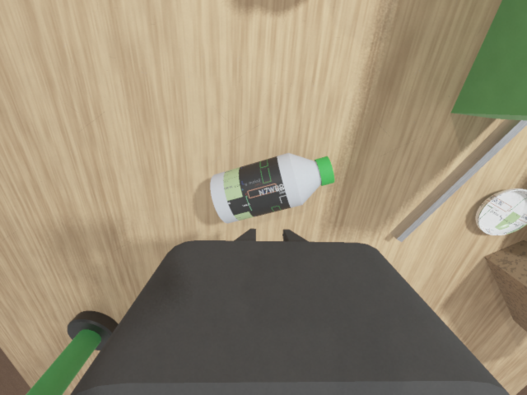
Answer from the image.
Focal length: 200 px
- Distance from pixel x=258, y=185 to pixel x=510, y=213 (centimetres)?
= 32
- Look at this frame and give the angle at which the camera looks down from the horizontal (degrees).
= 66
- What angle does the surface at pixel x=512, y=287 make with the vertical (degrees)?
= 0
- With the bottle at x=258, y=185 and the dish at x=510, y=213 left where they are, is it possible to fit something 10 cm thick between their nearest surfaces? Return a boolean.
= true
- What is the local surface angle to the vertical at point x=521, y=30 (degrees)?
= 0
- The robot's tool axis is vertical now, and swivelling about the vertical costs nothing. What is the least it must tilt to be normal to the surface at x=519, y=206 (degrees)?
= 1
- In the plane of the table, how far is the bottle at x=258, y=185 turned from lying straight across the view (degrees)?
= 17
